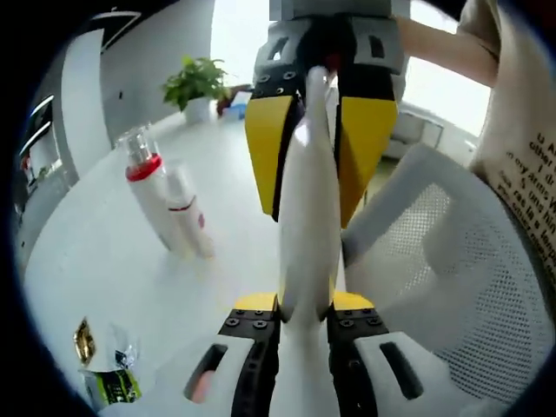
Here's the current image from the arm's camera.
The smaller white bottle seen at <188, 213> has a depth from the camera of 15.8 centimetres.
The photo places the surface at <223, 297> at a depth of 17.3 centimetres.
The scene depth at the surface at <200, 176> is 35.0 centimetres.
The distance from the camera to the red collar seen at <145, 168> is 12.8 centimetres.
